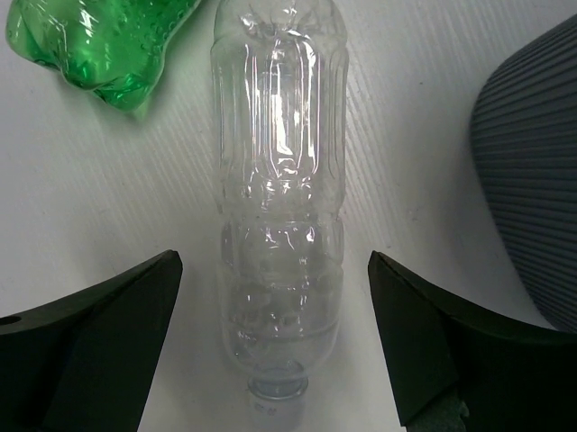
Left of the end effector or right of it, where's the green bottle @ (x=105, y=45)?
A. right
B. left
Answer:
B.
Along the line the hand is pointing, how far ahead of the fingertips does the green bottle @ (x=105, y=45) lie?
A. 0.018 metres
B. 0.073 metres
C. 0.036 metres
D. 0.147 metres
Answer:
B.
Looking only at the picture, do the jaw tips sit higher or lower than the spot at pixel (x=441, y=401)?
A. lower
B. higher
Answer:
B.
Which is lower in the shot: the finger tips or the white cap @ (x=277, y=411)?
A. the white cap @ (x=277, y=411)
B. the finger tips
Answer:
A.
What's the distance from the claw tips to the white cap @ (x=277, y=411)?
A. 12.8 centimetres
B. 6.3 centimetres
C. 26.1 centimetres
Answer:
A.
